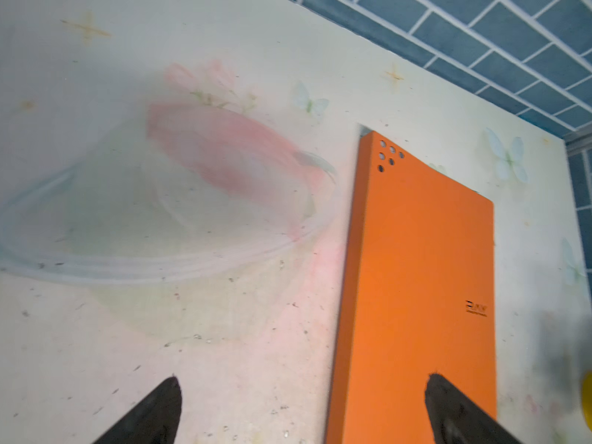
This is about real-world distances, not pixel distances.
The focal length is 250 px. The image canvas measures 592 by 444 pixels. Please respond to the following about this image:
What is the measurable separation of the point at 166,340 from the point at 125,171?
12.6cm

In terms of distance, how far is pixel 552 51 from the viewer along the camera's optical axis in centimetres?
36.8

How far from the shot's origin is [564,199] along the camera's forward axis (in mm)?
478

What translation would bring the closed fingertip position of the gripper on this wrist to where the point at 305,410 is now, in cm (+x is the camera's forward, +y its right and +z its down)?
(12.0, 0.8, 9.9)

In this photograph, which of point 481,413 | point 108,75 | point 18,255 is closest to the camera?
point 481,413

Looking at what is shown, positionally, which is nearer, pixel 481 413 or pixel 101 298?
pixel 481 413

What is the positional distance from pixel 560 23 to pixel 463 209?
25.7 centimetres

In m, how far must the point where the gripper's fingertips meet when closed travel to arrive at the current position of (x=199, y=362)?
0.131

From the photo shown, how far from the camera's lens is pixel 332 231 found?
0.848ft

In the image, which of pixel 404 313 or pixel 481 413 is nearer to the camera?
pixel 481 413

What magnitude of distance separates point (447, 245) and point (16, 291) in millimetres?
390

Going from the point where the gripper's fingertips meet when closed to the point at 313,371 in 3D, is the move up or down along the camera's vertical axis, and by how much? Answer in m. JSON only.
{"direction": "down", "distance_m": 0.072}

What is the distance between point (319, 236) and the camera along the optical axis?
25.1cm

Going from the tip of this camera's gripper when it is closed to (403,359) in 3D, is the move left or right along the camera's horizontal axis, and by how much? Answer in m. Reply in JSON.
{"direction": "right", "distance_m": 0.106}

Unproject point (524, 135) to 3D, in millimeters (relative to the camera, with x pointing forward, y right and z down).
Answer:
(461, 424, -148)

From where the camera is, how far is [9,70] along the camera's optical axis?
0.190 meters

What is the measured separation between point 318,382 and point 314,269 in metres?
0.096

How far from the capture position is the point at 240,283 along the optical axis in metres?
0.212

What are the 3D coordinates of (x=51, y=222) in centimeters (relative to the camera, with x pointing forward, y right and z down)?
(17.7, -17.0, 0.1)

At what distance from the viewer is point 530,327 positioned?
36.0 centimetres

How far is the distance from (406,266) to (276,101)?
214 mm

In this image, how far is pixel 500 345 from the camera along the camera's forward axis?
0.328 m

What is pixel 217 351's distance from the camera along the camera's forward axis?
0.193 metres

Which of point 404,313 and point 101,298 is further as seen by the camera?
point 404,313

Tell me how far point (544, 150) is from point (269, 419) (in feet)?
2.116

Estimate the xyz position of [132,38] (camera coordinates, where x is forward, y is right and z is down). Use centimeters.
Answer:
(22.7, -14.0, -14.6)

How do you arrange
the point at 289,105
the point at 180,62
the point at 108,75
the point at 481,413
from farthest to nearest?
the point at 289,105, the point at 180,62, the point at 108,75, the point at 481,413
